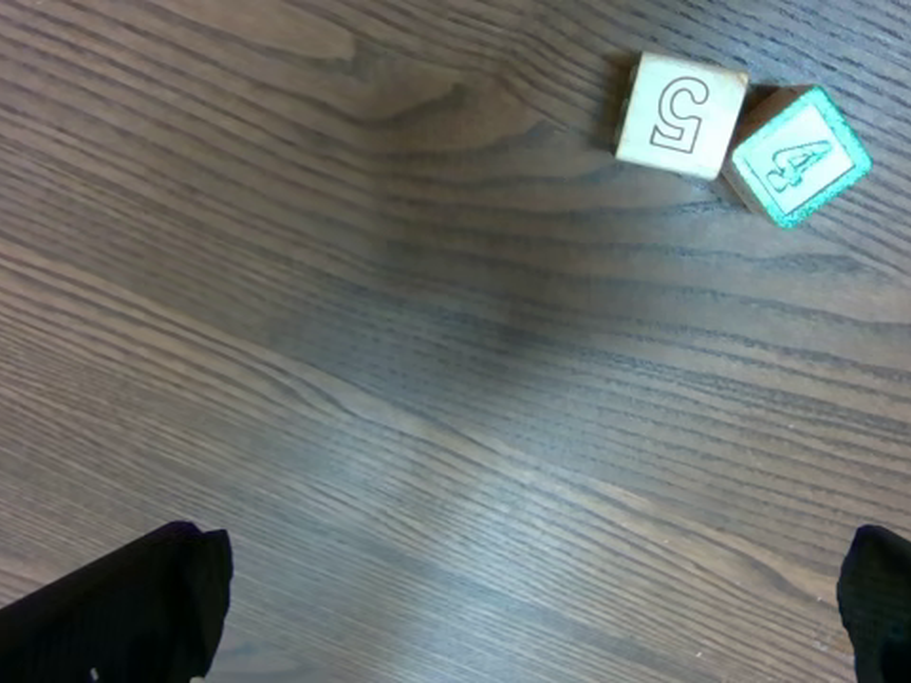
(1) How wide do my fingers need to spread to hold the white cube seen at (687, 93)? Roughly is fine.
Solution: Approximately 0.03 meters.
